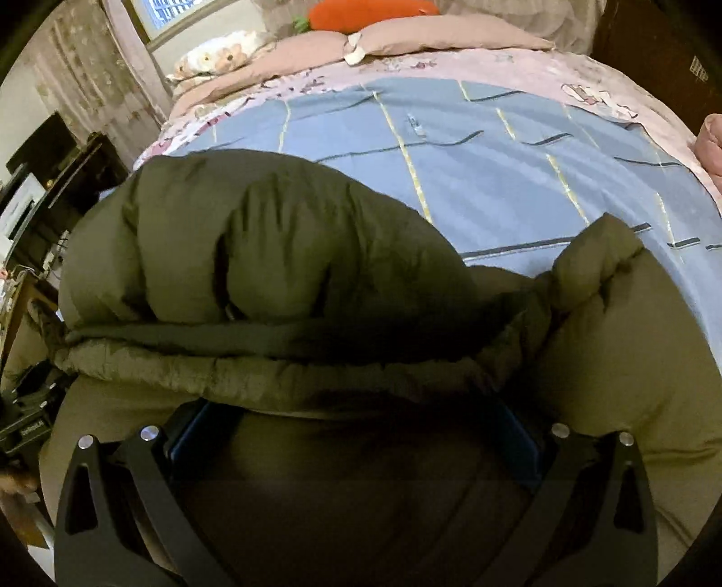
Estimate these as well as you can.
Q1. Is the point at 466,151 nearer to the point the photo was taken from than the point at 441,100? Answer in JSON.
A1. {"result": true}

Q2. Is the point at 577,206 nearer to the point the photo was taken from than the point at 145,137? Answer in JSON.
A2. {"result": true}

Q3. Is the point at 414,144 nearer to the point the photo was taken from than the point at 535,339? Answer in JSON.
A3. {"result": false}

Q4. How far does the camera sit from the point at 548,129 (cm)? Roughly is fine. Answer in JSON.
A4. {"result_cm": 25}

